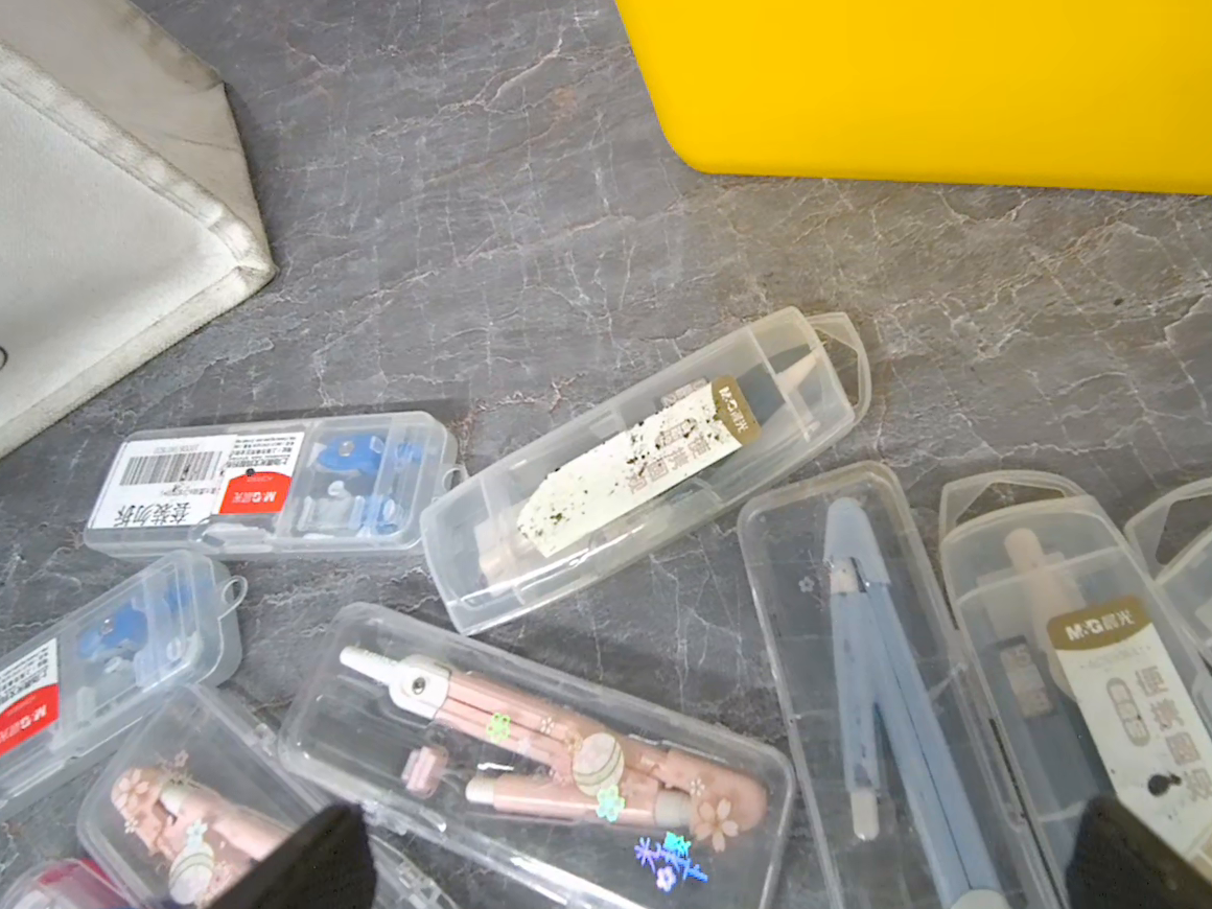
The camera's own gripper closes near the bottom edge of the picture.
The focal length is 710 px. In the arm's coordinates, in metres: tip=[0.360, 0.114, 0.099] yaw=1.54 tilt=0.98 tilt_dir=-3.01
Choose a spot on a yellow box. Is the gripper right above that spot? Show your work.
Yellow box: pixel (1114, 12)
Going straight down, the gripper lands at: (795, 854)
Gap right in the picture ~ 0.094 m
Gap up in the picture ~ 0.166 m
Picture right, in the arm's axes = (cos(yaw), sin(yaw)) = (cos(1.54), sin(1.54)) = (0.031, 1.000)
Picture up, in the arm's axes = (-sin(yaw), cos(yaw)) = (-1.000, 0.031)
Move = gap right * picture right + gap up * picture up = 0.094 * (0.031, 1.000) + 0.166 * (-1.000, 0.031) = (-0.163, 0.099) m
Target = tip + move = (0.360, 0.114) + (-0.163, 0.099) = (0.197, 0.213) m
Distance to move = sqrt((-0.163)**2 + 0.099**2) = 0.191 m
Lined up (within 0.02 m)? 0.191 >= 0.02, so no
